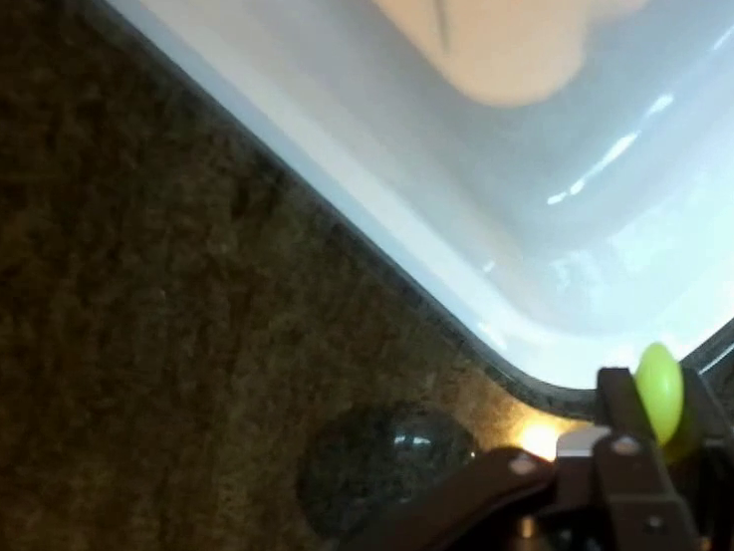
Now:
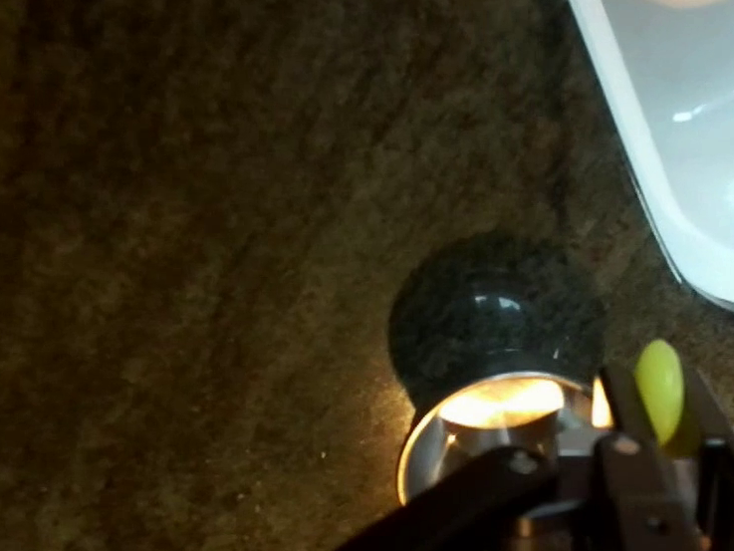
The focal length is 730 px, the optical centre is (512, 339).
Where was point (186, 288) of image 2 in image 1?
[132, 521]
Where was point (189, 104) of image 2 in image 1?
[80, 393]
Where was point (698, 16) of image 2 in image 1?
[548, 102]
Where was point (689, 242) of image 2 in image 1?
[539, 349]
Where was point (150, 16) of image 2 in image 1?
[27, 343]
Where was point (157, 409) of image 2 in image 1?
out of view
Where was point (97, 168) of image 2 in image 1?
[33, 458]
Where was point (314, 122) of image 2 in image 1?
[176, 375]
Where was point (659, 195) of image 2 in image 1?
[496, 325]
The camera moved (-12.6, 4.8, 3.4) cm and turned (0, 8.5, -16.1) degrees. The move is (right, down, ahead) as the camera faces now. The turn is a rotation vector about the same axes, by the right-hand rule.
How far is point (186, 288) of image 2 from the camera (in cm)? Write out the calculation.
In image 1: (132, 521)
Lens distortion: small
Without the rotation = (132, 521) rotated by (0, -8.5, 16.1) degrees = (-58, 399)
Parallax in x = -58 - 186 = -244 px
Pixels from centre = -58 - 512 = -570 px
Depth = (focal length · move right - pixels from centre · move ahead) / parallax = (730 · (-12.6) - (-570) · 3.4) / (-244) = (-9198 - (-1938)) / (-244) = -7260 / (-244) = 29.8 cm
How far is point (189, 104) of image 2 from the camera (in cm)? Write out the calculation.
In image 1: (80, 393)
Lens distortion: small
Without the rotation = (80, 393) rotated by (0, -8.5, 16.1) degrees = (-78, 247)
Parallax in x = -78 - 189 = -267 px
Pixels from centre = -78 - 512 = -590 px
Depth = (focal length · move right - pixels from centre · move ahead) / parallax = (730 · (-12.6) - (-590) · 3.4) / (-267) = (-9198 - (-2006)) / (-267) = -7192 / (-267) = 26.9 cm
